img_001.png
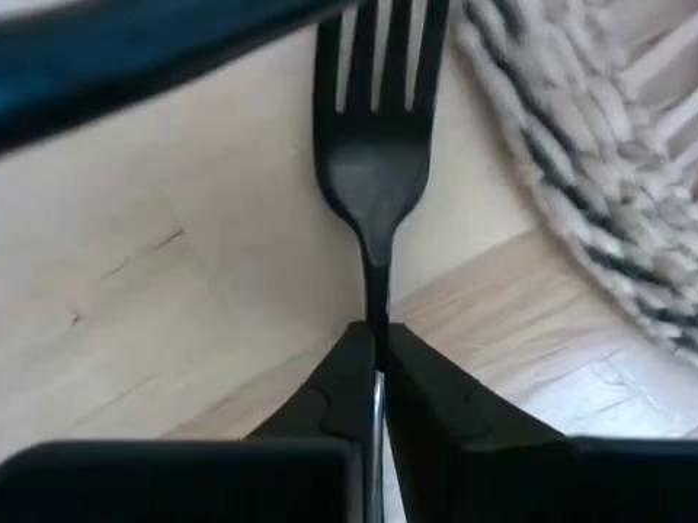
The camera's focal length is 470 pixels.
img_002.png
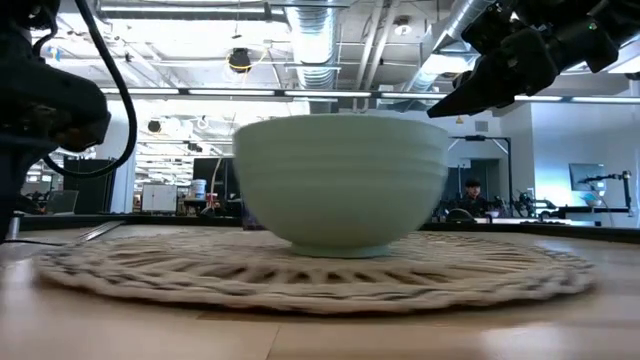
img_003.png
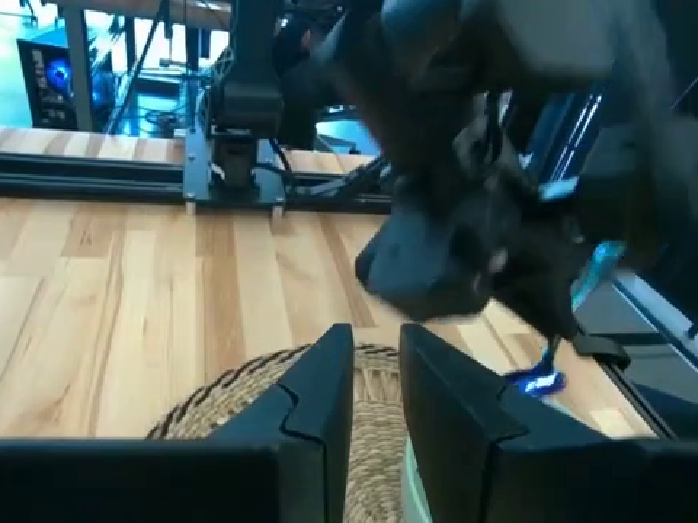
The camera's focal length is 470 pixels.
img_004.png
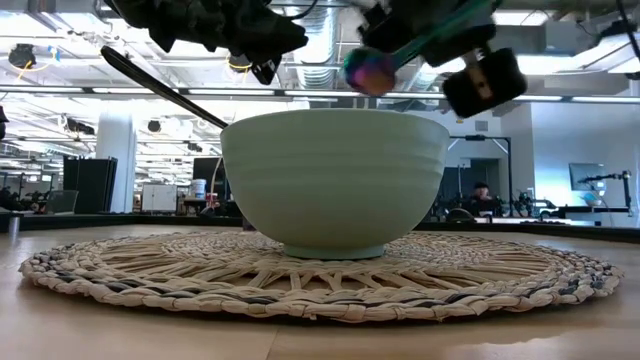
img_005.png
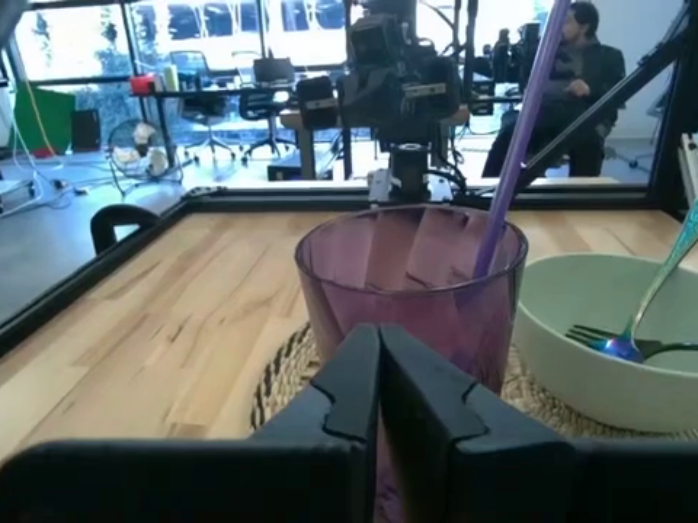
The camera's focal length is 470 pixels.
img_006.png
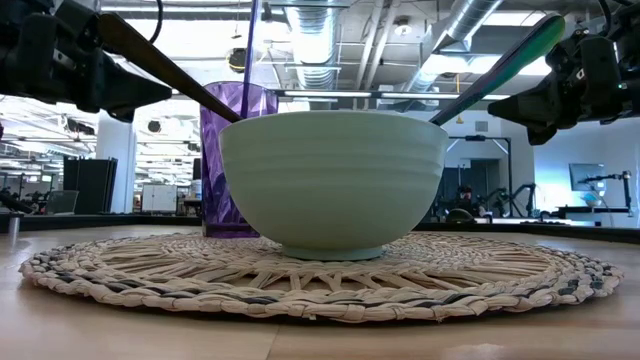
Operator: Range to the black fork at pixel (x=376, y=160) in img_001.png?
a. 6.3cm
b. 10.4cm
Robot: b
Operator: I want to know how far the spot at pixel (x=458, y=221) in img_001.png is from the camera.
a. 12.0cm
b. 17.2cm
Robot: a
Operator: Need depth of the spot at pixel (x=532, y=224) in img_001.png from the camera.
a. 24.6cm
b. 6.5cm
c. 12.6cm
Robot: c
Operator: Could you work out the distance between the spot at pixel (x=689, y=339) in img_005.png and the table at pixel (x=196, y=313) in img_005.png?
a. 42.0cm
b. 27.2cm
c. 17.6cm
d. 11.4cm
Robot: a
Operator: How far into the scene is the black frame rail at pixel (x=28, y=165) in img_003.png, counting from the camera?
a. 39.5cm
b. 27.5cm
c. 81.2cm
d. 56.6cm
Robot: d
